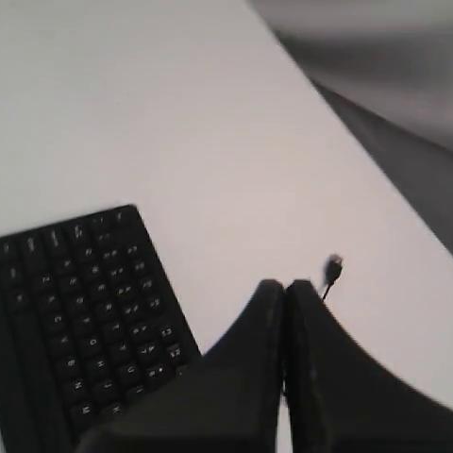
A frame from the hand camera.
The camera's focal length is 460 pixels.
How far the fingers are from the keyboard at (74, 312)? (in millimeters) Tell me briefly.
Answer: The gap between the jaw tips and the keyboard at (74, 312) is about 321 mm.
How close are the fingertips to the plug at (334, 269), distance-wise? (in millimeters) Tell me briefly.
Answer: From the end effector fingertips to the plug at (334, 269) it is 401 mm.
